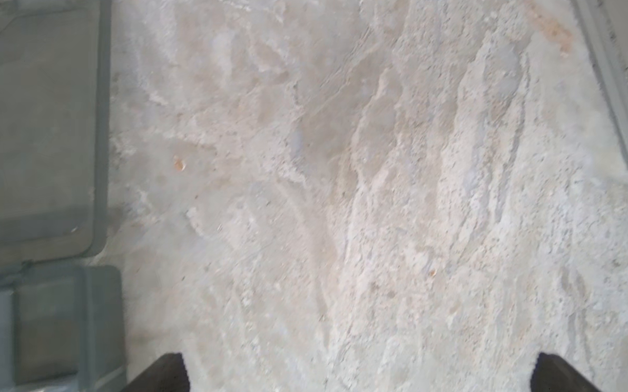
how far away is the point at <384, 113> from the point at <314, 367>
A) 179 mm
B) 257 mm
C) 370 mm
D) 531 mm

A) 179 mm

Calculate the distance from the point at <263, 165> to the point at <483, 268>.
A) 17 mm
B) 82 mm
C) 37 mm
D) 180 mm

D) 180 mm

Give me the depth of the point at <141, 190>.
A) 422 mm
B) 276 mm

B) 276 mm

